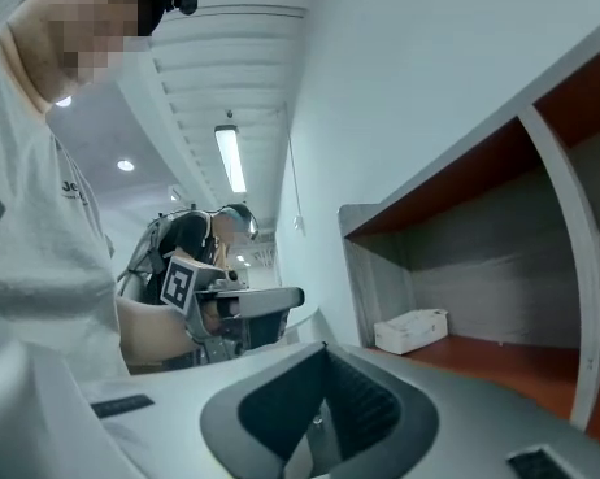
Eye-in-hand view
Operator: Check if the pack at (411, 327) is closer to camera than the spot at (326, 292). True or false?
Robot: true
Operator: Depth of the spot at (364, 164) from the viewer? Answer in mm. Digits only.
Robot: 497
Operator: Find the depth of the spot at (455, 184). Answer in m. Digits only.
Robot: 0.158
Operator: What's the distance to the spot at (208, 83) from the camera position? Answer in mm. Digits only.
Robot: 1374
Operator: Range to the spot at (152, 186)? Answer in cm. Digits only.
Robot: 333.6
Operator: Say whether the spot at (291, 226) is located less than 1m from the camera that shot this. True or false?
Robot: false
